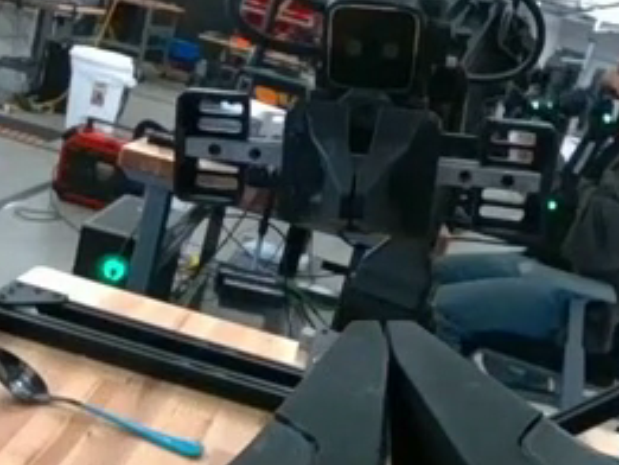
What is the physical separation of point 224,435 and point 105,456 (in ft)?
0.37

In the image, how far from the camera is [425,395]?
0.08 m

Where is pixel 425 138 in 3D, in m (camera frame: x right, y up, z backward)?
(0.053, 0.043, -0.348)

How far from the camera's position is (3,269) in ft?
9.97

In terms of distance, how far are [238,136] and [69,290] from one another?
52.7cm

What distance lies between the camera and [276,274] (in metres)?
2.94

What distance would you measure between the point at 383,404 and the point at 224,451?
599mm

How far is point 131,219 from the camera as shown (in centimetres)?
240.5

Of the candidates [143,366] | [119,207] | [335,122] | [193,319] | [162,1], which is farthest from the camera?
[162,1]

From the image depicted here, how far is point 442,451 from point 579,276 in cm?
200.7

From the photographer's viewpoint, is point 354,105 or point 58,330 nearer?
point 354,105

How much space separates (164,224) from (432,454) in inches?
73.87

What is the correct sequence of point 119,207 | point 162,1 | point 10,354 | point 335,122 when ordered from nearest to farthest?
point 335,122 < point 10,354 < point 119,207 < point 162,1

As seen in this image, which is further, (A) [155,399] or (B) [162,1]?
(B) [162,1]

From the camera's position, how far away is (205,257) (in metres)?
2.76

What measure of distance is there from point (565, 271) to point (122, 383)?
1.50m

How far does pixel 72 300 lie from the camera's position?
2.675 ft

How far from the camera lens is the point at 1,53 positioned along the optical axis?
5392 millimetres

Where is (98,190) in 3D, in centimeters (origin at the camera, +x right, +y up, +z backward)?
(-103.5, 20.5, -378.0)

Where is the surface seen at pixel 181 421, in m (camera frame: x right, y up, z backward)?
(-0.112, -0.165, -0.677)

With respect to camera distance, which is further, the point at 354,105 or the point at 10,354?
the point at 10,354

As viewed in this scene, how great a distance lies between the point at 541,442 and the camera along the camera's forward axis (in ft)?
0.23

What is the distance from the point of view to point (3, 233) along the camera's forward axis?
338.5 centimetres
